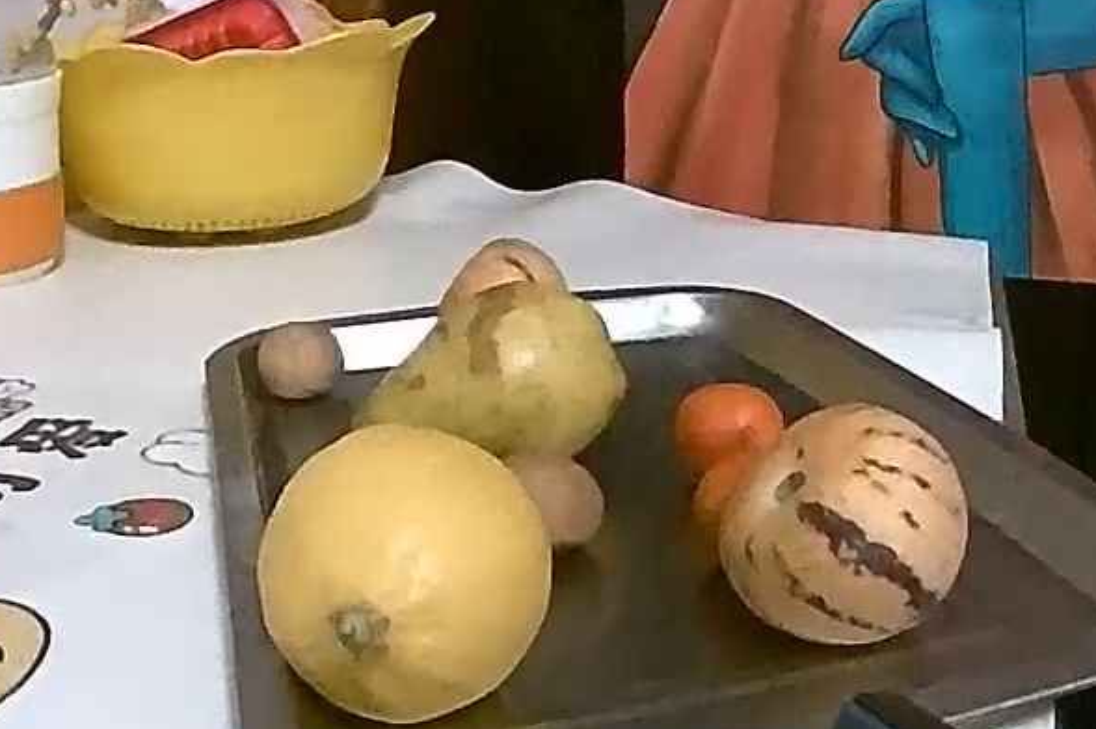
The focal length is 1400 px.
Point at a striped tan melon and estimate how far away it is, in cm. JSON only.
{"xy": [849, 525], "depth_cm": 25.1}
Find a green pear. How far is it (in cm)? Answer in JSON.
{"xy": [514, 372], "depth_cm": 35.8}
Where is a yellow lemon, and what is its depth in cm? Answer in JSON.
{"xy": [406, 571], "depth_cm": 24.0}
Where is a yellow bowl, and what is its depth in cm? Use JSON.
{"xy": [244, 131], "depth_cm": 64.4}
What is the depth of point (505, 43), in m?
1.010
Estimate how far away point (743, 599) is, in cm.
27.7
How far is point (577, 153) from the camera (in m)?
1.019
